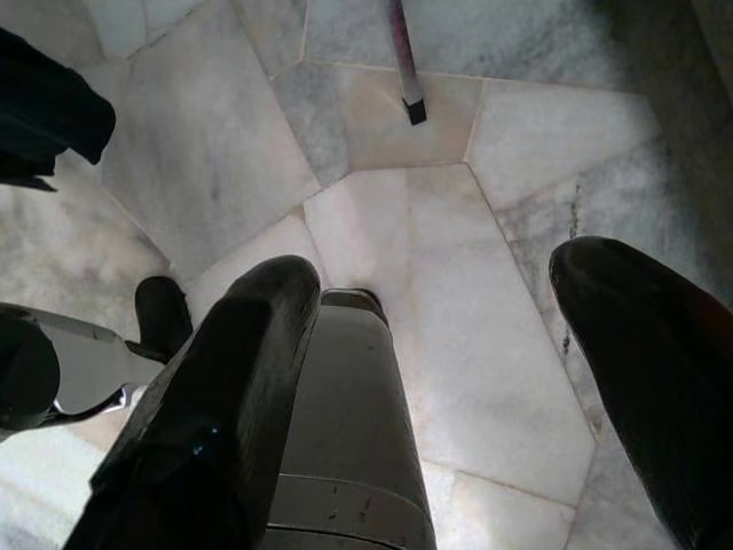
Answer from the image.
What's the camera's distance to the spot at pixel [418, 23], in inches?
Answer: 24.5
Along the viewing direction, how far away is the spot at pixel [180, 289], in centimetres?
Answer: 65.0
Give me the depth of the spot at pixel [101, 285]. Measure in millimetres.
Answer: 653
